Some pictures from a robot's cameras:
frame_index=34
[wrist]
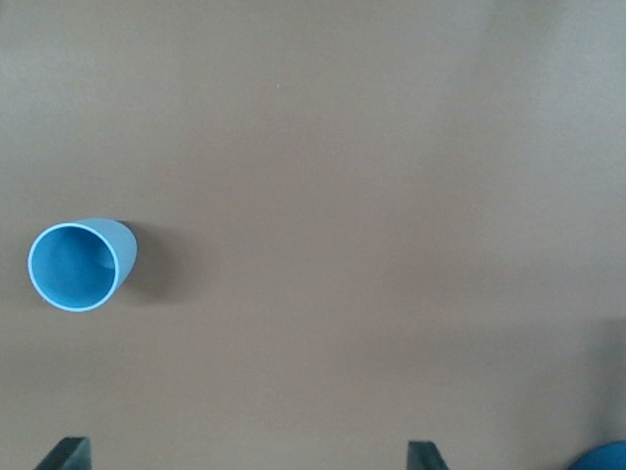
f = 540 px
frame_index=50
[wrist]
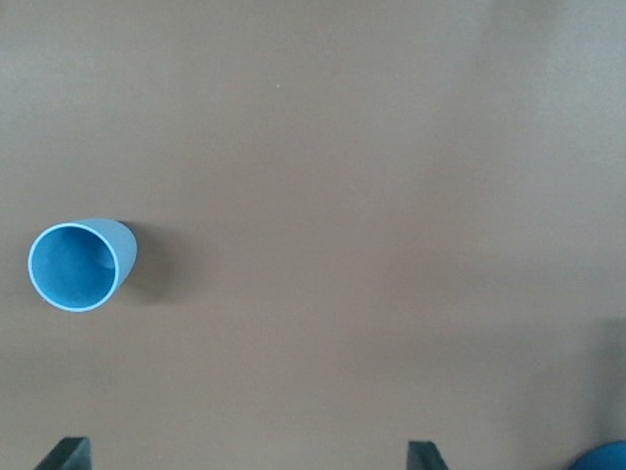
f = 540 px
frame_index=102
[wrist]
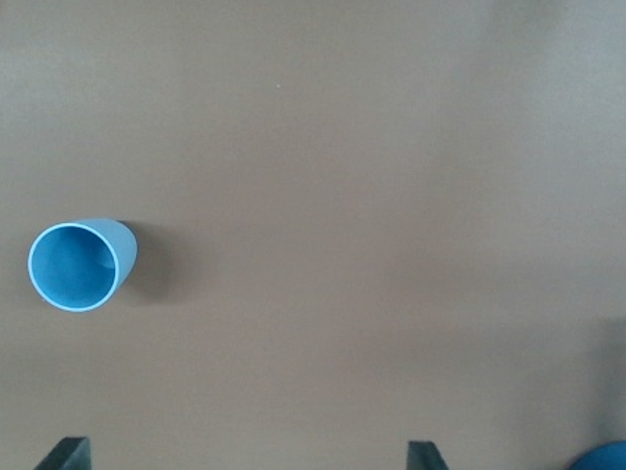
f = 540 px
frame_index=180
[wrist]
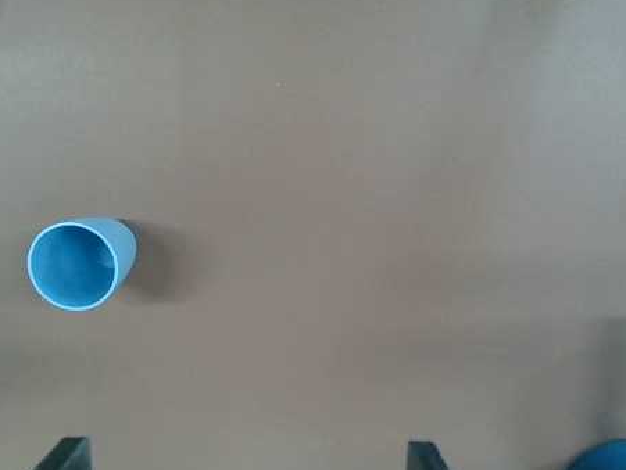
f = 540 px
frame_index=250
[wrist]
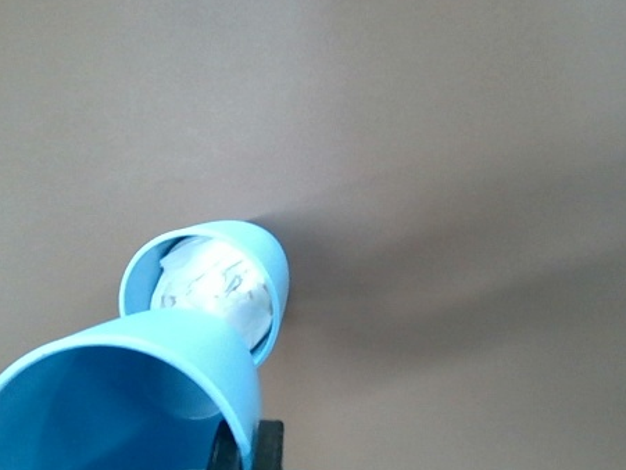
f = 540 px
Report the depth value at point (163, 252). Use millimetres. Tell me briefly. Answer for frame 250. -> 268 mm or so.
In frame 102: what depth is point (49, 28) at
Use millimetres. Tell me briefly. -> 519 mm, roughly.
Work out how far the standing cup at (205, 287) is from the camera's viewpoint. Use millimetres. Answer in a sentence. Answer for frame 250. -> I'd say 264 mm.
